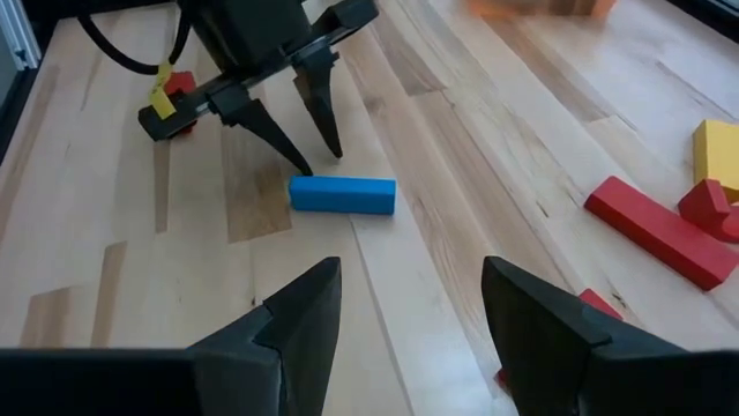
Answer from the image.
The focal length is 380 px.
Pick the blue block located at (329, 194) as your reference: is the yellow block located at (717, 133) to the left or to the right in the frame?
Answer:
Right.
If the camera-carrying gripper advances 30 centimeters, do the fingertips travel past the point even with the blue block located at (329, 194)? (Y/N)
Answer:
Y.
